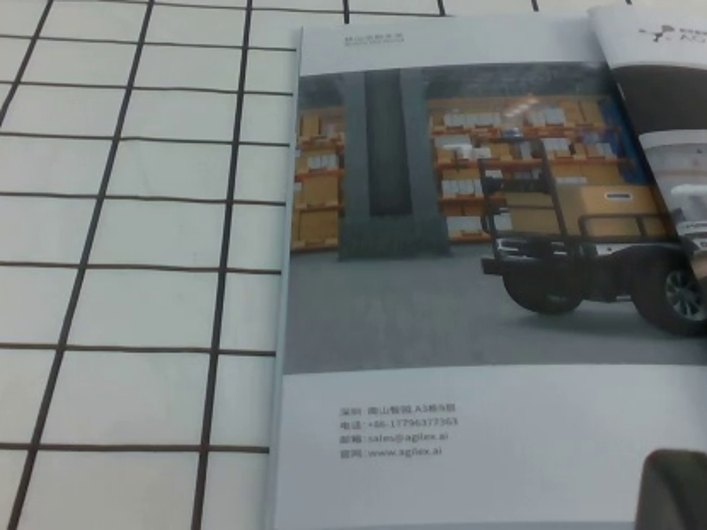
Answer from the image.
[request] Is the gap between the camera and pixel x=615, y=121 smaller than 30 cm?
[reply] no
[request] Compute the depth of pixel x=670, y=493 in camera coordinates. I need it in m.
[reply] approximately 0.103 m
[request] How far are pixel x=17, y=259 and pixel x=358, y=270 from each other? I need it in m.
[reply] approximately 0.116 m
